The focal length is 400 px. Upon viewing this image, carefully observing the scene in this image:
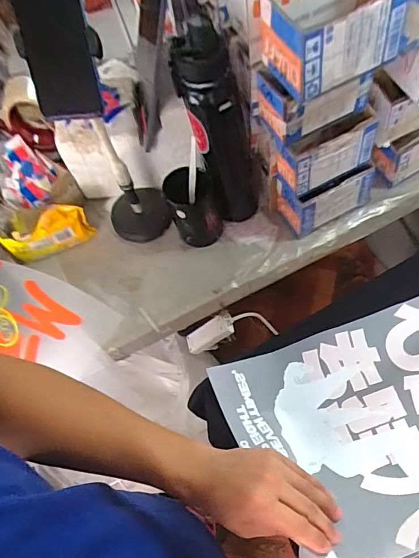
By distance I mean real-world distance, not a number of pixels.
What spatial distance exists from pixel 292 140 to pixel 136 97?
30.5 centimetres

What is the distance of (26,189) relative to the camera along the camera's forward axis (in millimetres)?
906

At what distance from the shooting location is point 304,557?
0.939 ft

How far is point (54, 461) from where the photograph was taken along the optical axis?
14.72 inches

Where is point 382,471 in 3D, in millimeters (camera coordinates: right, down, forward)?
(199, 220, 394)

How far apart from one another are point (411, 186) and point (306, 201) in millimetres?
252

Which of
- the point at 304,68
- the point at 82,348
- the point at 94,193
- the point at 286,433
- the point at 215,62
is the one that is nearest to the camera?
the point at 286,433

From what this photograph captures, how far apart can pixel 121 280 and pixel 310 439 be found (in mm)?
498

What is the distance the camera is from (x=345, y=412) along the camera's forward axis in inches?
17.68

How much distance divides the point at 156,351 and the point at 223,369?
64.5 cm

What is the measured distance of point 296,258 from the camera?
77.6 centimetres

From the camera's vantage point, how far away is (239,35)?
679 millimetres

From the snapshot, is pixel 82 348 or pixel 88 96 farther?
pixel 88 96

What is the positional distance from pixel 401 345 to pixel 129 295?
489 mm

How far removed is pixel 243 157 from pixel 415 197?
347 mm

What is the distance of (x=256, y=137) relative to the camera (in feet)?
2.505

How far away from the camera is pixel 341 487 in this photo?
38.0 cm

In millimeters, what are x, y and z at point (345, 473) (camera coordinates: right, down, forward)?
(152, 217, 393)

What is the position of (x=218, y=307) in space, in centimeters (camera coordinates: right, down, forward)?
(2.5, 6.6, 76.0)

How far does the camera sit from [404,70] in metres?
0.682

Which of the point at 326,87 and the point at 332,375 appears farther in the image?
the point at 326,87

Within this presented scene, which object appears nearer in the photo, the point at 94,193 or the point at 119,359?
the point at 119,359

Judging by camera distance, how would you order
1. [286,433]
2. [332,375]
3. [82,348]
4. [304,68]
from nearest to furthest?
[286,433] → [332,375] → [304,68] → [82,348]
